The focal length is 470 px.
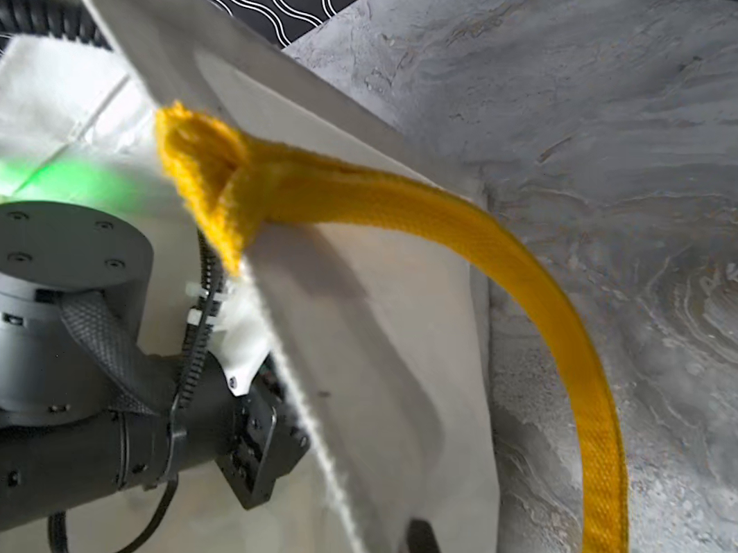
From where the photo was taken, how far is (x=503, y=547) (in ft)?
0.832

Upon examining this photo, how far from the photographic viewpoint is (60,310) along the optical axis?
171mm

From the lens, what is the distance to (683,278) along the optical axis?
220 mm

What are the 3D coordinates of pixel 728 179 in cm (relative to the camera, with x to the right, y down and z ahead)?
(17.8, -4.5, 21.6)

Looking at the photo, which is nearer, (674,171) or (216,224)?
(216,224)

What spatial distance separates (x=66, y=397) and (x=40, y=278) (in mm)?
47

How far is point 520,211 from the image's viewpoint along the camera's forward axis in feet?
0.963

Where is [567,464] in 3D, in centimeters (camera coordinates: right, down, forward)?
(10.7, 9.4, 23.9)

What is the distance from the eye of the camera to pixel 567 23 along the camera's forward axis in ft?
0.993

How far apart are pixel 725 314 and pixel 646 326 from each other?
3.5cm

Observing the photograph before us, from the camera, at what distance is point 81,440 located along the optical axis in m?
0.216

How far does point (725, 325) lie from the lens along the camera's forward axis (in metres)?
0.203

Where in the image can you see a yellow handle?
(574, 339)

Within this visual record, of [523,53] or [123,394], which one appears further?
[523,53]

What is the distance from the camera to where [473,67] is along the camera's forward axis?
0.352 meters

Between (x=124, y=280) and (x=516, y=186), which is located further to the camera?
(x=516, y=186)

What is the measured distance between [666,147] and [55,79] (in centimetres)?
28.5

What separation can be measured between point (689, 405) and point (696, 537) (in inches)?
2.12
